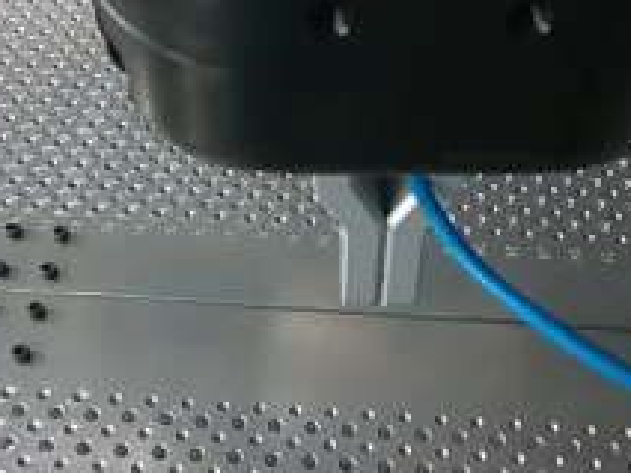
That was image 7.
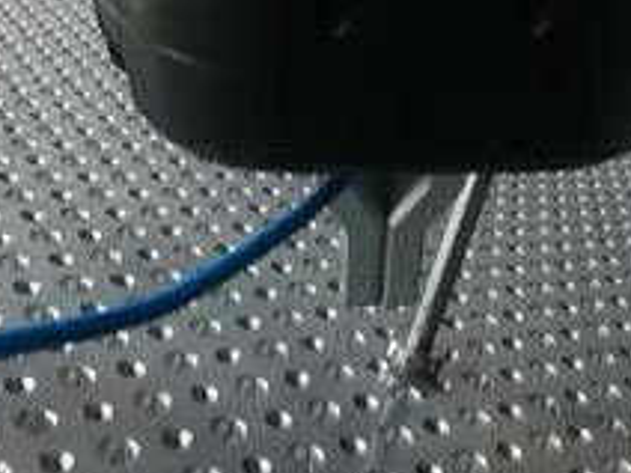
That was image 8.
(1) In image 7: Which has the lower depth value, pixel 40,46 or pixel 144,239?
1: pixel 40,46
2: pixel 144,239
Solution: 2: pixel 144,239
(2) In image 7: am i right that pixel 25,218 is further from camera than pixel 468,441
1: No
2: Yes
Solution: 2: Yes
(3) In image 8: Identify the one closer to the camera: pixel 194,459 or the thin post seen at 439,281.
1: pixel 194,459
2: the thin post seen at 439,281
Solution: 1: pixel 194,459
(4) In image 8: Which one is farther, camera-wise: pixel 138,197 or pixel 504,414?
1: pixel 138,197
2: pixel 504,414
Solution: 1: pixel 138,197
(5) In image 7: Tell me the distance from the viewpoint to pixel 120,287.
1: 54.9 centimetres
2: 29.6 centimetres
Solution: 1: 54.9 centimetres
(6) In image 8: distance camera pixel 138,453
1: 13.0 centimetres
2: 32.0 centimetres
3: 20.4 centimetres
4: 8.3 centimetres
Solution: 3: 20.4 centimetres
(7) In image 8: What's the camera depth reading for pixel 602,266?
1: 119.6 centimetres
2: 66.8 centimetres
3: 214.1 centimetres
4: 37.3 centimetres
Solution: 4: 37.3 centimetres
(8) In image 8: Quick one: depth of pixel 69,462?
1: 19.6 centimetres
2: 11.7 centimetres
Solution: 1: 19.6 centimetres
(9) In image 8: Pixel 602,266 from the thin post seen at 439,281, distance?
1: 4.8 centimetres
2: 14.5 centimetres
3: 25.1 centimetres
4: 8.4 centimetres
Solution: 2: 14.5 centimetres
